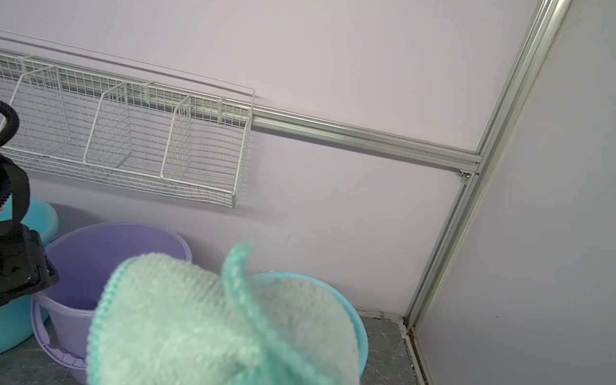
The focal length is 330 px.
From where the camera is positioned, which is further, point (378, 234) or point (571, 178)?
point (378, 234)

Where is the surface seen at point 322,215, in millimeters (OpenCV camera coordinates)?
(32, 49, 728)

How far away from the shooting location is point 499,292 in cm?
57.1

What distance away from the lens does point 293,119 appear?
629 millimetres

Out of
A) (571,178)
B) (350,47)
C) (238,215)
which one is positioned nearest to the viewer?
(571,178)

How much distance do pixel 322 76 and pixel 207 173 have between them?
0.977 ft

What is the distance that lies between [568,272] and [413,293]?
15.76 inches

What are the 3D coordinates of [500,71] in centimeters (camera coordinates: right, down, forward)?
(35.8, -20.8, 61.5)

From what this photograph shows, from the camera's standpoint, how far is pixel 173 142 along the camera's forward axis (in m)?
0.655

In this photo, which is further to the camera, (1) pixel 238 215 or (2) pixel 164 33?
(1) pixel 238 215

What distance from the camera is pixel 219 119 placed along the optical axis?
629mm

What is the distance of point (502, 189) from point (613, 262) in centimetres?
23.6

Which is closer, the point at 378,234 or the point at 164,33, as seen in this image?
the point at 164,33

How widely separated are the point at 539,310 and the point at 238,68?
617 mm

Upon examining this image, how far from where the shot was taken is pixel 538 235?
1.684 feet

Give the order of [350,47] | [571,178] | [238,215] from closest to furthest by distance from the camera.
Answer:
[571,178]
[350,47]
[238,215]

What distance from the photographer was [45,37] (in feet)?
1.853

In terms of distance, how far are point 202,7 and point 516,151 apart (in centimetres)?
60.1

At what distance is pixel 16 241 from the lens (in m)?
0.320

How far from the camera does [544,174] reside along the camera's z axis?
0.528m

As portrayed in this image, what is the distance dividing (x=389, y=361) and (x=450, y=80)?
53.7cm

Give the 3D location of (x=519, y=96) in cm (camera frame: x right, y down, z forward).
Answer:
(38.7, -16.3, 60.6)

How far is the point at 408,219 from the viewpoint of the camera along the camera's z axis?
0.734 m
